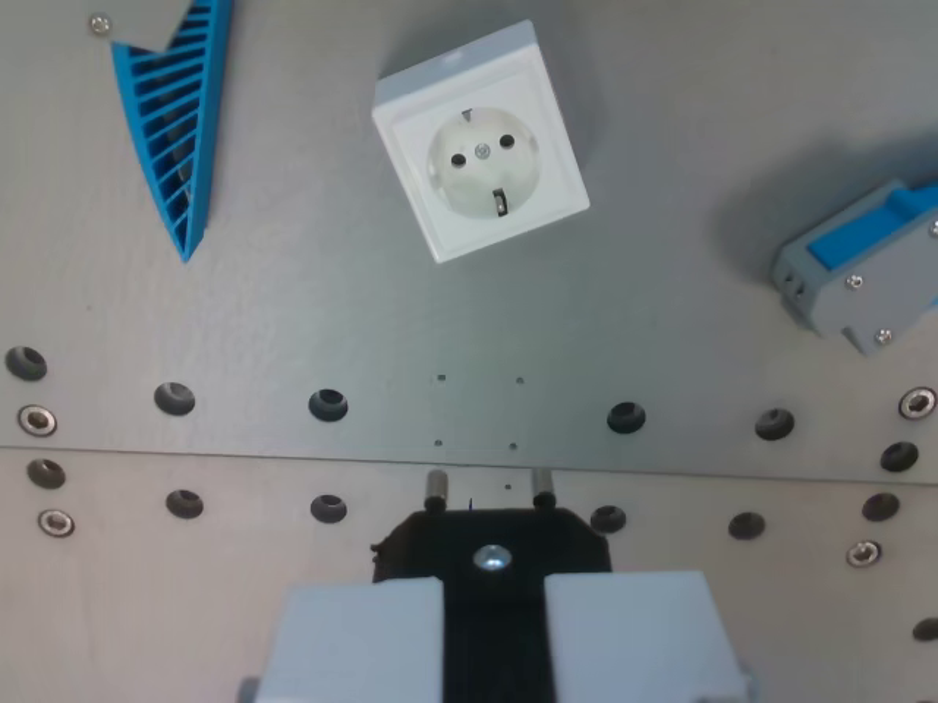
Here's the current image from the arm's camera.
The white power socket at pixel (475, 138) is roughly 0.058 m across.
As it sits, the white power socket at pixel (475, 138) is 0.052 m tall.
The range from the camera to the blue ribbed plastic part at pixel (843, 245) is 0.357 m.
